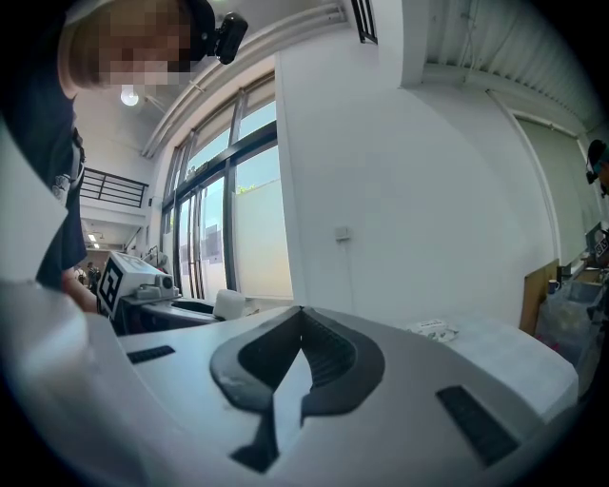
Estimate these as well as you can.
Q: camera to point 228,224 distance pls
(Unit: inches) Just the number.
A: 64.3
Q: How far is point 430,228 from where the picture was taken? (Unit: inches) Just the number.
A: 26.3
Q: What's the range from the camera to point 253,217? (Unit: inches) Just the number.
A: 60.8
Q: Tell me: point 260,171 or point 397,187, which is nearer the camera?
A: point 397,187
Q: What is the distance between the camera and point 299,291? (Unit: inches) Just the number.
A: 36.1
